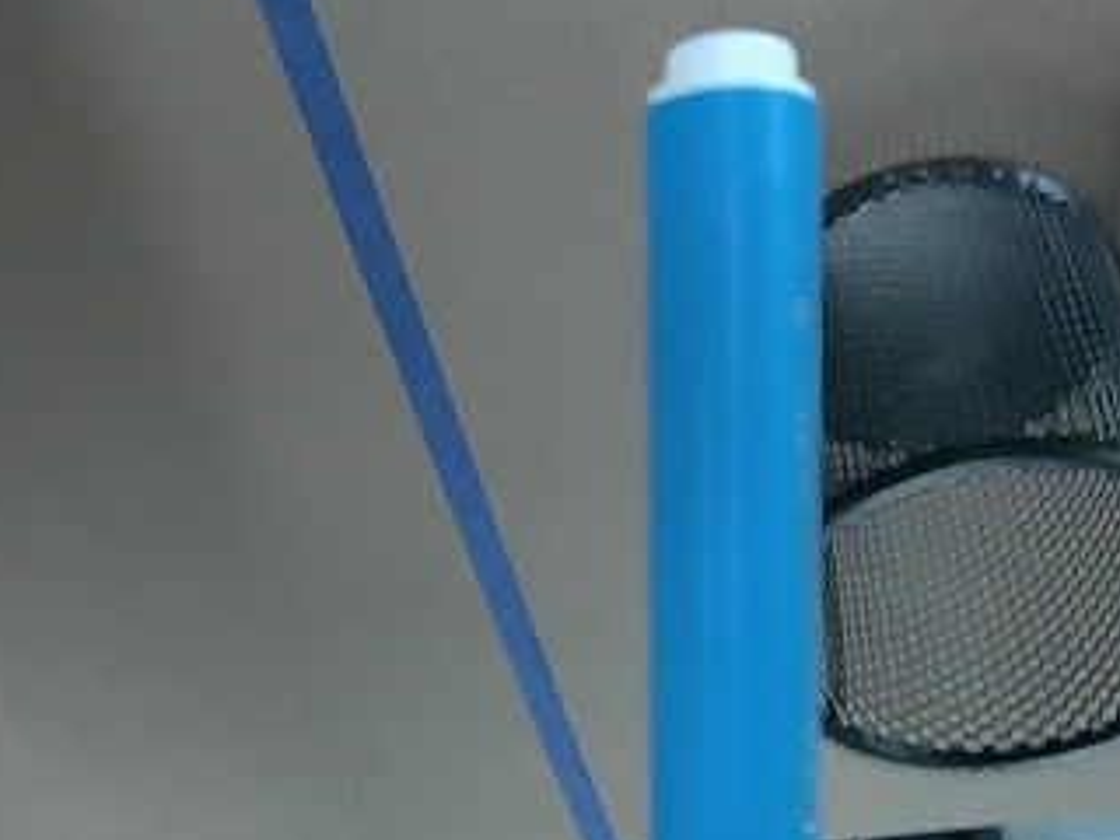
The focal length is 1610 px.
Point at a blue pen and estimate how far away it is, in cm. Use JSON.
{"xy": [736, 134], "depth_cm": 11.4}
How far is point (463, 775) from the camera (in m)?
0.482
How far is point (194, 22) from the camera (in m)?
0.318
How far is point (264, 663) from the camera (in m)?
0.448
